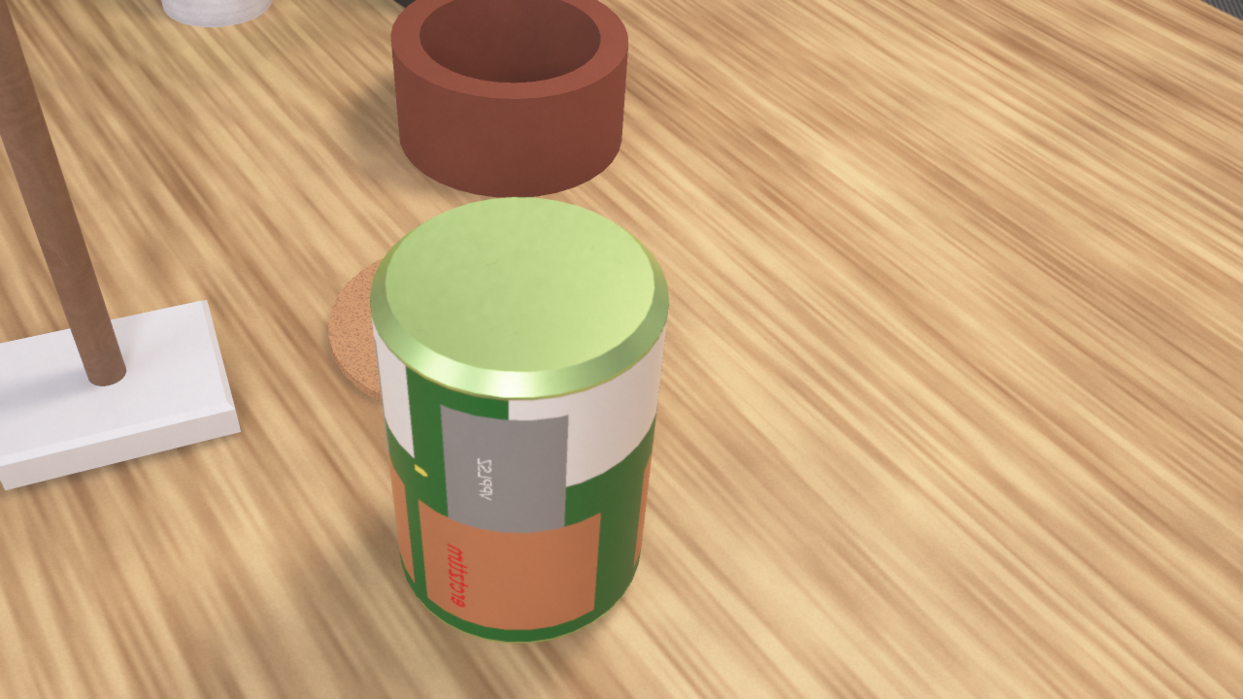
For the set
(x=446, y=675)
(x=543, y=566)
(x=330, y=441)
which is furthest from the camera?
(x=330, y=441)

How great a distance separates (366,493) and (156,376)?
82 millimetres

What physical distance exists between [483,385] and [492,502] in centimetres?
4.0

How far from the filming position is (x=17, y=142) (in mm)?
322

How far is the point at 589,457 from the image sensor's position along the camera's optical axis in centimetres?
29.1

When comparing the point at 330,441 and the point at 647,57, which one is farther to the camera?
the point at 647,57

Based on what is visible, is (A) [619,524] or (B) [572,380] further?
(A) [619,524]

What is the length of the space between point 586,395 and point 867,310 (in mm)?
213

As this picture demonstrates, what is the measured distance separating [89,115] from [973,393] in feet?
1.287

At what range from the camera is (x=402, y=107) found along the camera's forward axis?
1.631ft

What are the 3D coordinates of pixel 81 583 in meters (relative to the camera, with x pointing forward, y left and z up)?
(0.350, 0.159, -0.069)

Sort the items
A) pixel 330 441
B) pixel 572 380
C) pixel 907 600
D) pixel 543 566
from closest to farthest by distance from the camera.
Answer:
pixel 572 380, pixel 543 566, pixel 907 600, pixel 330 441

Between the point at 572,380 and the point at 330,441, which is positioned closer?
the point at 572,380

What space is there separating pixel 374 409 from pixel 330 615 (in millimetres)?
83

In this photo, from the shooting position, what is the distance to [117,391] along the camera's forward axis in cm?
38.6

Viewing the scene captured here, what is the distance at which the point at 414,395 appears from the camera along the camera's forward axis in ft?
0.921

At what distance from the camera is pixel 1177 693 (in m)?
0.345

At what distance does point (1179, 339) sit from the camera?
457 mm

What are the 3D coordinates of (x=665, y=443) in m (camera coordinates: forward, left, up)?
(0.404, -0.015, -0.032)

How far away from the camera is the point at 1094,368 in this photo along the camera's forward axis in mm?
443

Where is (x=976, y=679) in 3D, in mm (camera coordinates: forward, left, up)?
(345, -103, -96)

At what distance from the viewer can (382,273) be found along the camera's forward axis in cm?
29.3
